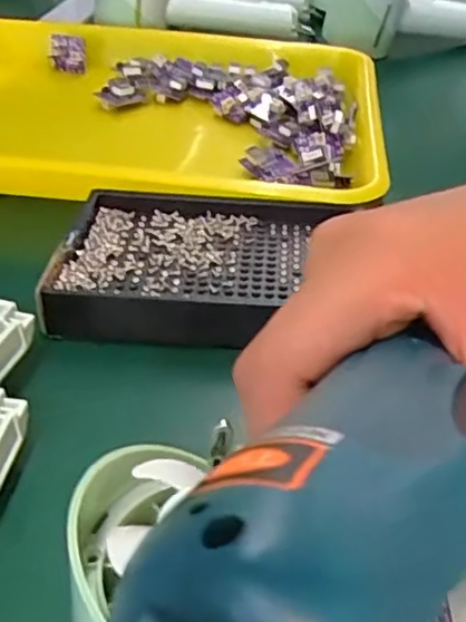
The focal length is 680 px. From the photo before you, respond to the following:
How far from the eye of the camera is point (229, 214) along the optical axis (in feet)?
1.13

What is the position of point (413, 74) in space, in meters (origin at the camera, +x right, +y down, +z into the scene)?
(0.169, -0.221, 0.630)

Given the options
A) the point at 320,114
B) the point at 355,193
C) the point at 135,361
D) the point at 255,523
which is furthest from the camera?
the point at 320,114

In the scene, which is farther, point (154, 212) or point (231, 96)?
point (231, 96)

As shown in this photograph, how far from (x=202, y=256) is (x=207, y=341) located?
50mm

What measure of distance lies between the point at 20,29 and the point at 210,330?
395mm

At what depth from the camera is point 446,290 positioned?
0.536 feet

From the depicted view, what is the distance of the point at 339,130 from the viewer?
16.31 inches

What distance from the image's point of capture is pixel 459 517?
95 millimetres

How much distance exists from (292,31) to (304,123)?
0.731 feet

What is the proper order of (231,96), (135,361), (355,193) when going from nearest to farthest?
(135,361) < (355,193) < (231,96)

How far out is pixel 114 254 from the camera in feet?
1.04

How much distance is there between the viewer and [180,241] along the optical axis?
329mm

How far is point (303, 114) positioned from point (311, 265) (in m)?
0.29

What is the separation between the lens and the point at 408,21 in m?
0.59

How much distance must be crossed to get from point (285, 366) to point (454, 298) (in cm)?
4.6

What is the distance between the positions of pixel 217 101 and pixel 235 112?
19 mm

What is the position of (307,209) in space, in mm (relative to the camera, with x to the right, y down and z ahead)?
(38, -51, 343)

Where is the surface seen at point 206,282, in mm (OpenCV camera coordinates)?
(-11, -12, 304)

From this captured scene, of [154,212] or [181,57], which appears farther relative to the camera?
[181,57]

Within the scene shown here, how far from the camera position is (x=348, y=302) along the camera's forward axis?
6.21 inches

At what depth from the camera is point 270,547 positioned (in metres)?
0.07

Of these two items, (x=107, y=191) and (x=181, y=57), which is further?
(x=181, y=57)
